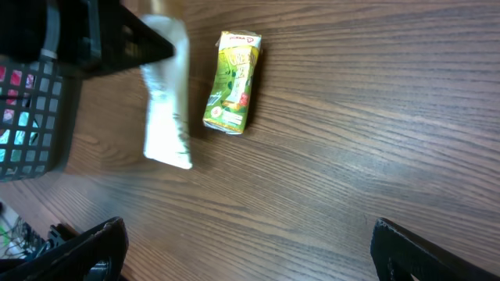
Question: need to line the fingers up with the cream tube, which way, left or right?
Answer: left

Question: Is the packet at pixel (226, 112) located on the left relative to the gripper in this image? Reply YES or NO.
Answer: YES

Question: What's the gripper-frame vertical offset between the gripper's line and the cream tube?
Answer: up by 0.6 inches

Question: Along the direction of approach, how far does the cream tube lie ahead of the tips?
Answer: 9.6 inches

Question: From the fingertips, how far forward (along the gripper axis) is the packet at pixel (226, 112)?
Answer: 9.4 inches

